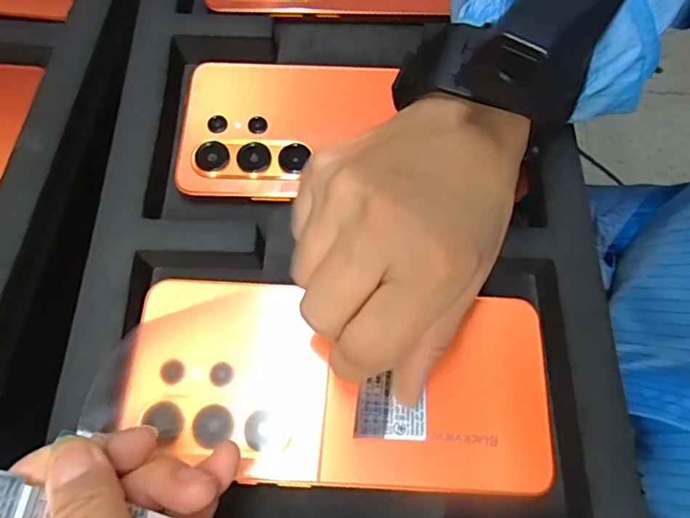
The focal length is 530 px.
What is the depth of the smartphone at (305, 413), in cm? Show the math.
Edges: (129, 375), (549, 400)
True size parallel to the image plane ≈ 17.3 cm
Size in the image = √((549 − 129)² + (400 − 375)²) = 421 px
Distance from the camera = focal length × true size / size in the image = 530 × 17.3 / 421 = 21.8 cm
